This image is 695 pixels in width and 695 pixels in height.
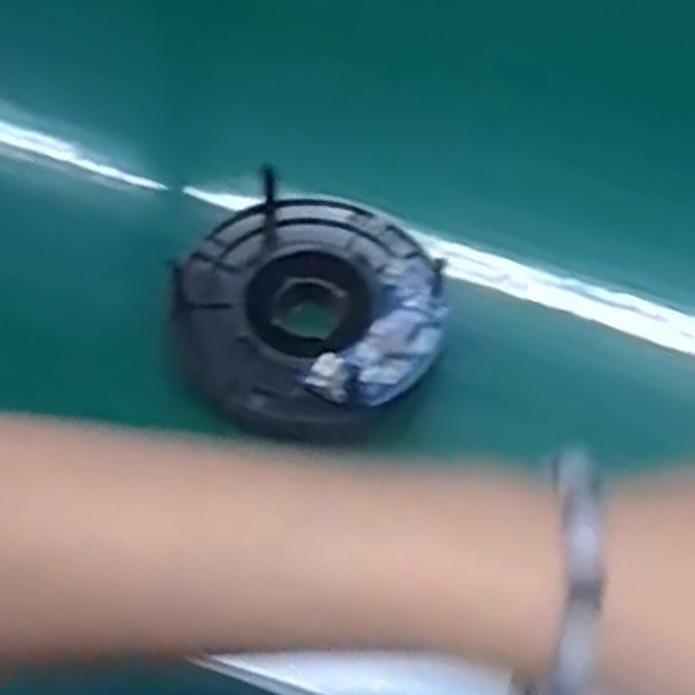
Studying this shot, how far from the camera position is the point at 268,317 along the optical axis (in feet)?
1.318

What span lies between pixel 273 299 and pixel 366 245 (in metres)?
0.043

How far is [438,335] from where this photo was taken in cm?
39.1

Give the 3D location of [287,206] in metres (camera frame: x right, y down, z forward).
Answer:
(-0.024, -0.056, 0.428)

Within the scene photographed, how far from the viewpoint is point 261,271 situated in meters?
0.411

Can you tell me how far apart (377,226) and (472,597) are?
25.4 centimetres

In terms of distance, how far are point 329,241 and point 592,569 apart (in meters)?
0.269

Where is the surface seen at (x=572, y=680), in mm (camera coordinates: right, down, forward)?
(35, 52, 164)

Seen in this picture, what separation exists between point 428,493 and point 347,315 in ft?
0.726

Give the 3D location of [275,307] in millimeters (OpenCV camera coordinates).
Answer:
(-27, -15, 405)

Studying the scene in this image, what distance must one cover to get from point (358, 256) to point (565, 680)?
268mm

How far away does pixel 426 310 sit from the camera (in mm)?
393

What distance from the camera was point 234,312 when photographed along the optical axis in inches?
15.64

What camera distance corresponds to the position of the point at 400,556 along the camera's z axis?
0.181m

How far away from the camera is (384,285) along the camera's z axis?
401mm

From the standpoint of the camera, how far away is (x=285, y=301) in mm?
408

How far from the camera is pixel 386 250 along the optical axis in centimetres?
41.5
